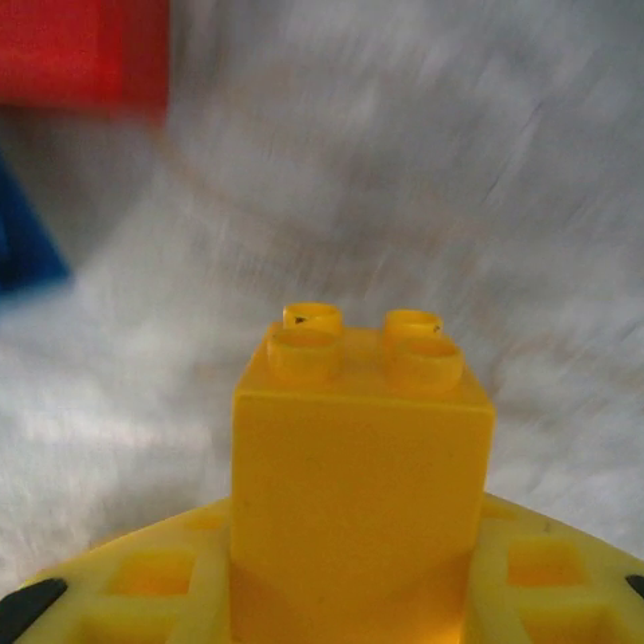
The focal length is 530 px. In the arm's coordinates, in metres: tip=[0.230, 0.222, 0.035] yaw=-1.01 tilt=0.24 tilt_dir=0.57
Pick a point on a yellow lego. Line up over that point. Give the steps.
Yellow lego: pixel (362, 444)
Going straight down, the gripper lands at: (344, 520)
Offset right in the image ≈ 0.002 m
Offset up in the image ≈ 0.026 m
Image right, in the arm's axes = (cos(yaw), sin(yaw)) = (cos(-1.01), sin(-1.01)) = (0.532, -0.847)
Image up, in the arm's axes = (-sin(yaw), cos(yaw)) = (0.847, 0.532)
Move = offset right * image right + offset up * image up = 0.002 * (0.532, -0.847) + 0.026 * (0.847, 0.532) = (0.023, 0.012) m
New position = tip + move = (0.230, 0.222) + (0.023, 0.012) = (0.253, 0.234) m
Length of the move = sqrt(0.023^2 + 0.012^2) = 0.026 m
Lined up to begin with (within 0.02 m)? 0.026 >= 0.02, so no
